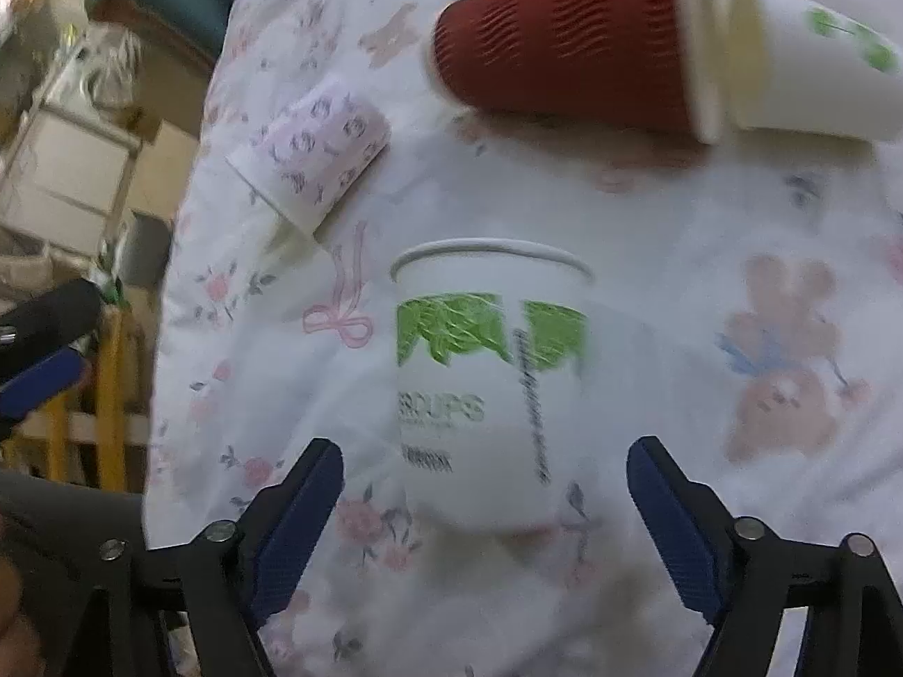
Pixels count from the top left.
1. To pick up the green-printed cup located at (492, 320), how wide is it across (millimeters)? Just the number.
54
